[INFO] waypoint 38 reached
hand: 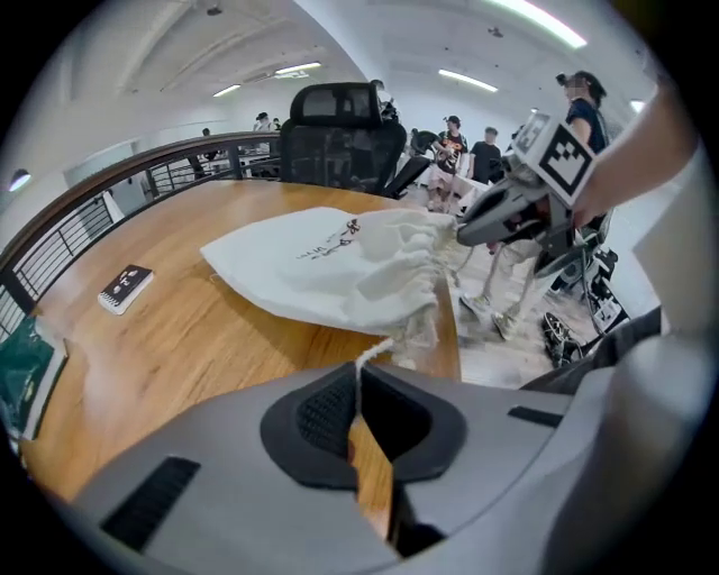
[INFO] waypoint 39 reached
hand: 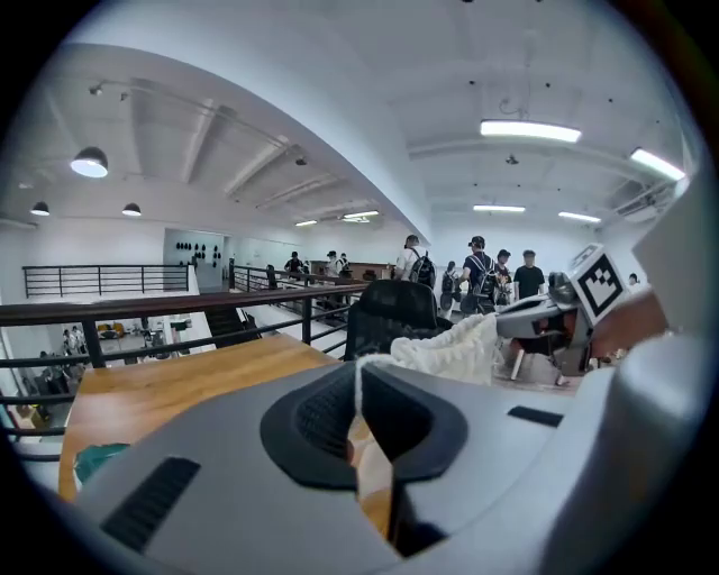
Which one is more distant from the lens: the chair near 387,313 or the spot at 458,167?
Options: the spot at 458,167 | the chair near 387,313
the spot at 458,167
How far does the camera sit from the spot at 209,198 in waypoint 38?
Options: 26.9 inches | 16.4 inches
16.4 inches
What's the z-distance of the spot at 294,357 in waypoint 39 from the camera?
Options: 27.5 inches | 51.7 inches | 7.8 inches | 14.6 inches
27.5 inches
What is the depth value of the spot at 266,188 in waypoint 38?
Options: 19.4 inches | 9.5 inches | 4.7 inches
19.4 inches
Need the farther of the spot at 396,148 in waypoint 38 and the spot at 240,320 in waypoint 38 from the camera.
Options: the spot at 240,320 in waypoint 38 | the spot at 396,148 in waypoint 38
the spot at 396,148 in waypoint 38
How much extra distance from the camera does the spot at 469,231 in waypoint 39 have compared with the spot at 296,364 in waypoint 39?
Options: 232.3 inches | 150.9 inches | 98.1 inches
150.9 inches
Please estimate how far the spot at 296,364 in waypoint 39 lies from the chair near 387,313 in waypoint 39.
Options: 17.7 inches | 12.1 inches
17.7 inches
